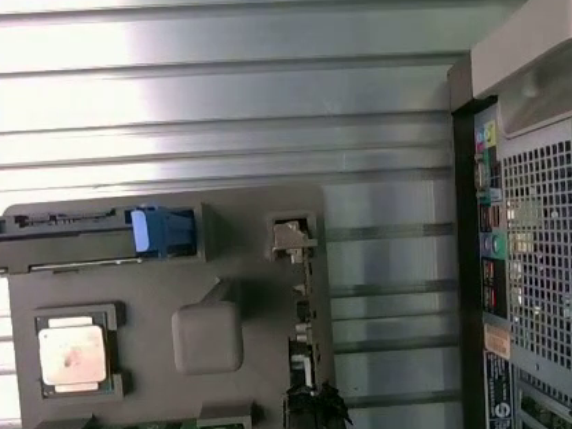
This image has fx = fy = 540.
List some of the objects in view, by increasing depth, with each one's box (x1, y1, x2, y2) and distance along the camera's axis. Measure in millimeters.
- small metal component: [271, 220, 318, 264]; 252 mm
- small metal component: [294, 323, 312, 344]; 307 mm
- CPU processor: [34, 304, 122, 399]; 354 mm

